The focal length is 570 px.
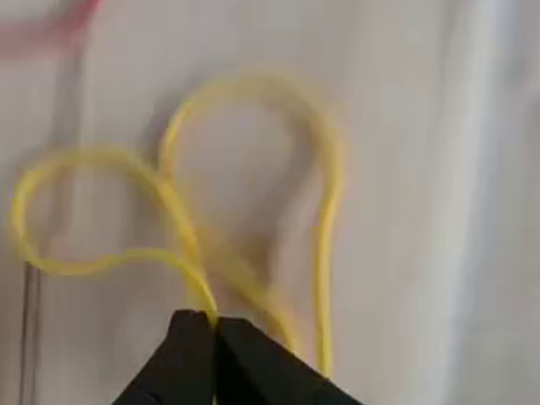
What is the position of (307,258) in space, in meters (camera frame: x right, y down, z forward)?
(0.008, 0.012, 0.124)

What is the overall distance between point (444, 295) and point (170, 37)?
81 mm

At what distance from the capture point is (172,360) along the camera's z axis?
8.0 cm

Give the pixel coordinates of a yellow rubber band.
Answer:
(184,220)

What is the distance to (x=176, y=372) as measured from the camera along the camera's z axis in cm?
7.5

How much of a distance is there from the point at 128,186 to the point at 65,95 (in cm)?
2.3

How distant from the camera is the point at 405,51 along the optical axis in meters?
0.129

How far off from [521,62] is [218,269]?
0.080 meters

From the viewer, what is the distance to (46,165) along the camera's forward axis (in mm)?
111

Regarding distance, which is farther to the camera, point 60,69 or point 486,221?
point 486,221

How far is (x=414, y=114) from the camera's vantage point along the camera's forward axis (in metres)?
0.130

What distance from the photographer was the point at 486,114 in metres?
0.134

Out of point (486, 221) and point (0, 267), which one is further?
point (486, 221)

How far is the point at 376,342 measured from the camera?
0.420ft

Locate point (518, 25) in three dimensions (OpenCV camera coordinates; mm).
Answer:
(52, -38, 135)

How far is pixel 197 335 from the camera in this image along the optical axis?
0.297 feet

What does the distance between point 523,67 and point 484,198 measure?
0.030m
